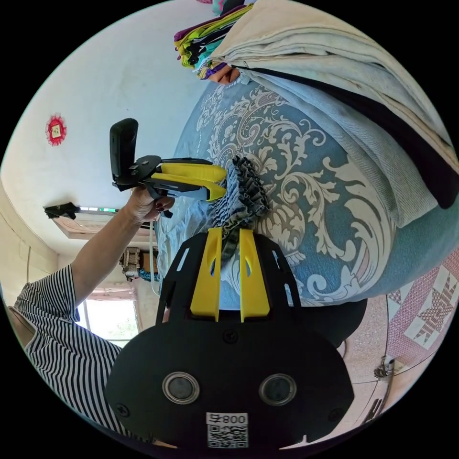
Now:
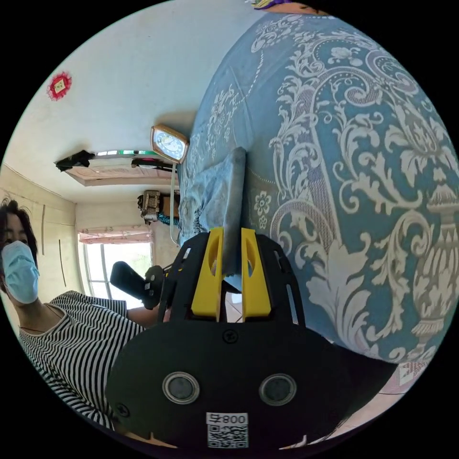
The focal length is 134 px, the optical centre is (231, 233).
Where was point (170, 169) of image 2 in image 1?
[148, 226]
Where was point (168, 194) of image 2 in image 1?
[147, 251]
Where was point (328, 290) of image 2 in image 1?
[226, 269]
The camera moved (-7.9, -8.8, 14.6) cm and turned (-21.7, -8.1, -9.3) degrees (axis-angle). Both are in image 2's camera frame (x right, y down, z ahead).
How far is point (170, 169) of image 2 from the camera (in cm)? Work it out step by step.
Same point in image 1: (148, 226)
Lens distortion: too large to triangulate
Depth by eye ≈ 145.4 cm
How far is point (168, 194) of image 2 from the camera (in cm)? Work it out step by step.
Same point in image 1: (147, 251)
Lens distortion: too large to triangulate
Depth by eye ≈ 278.5 cm
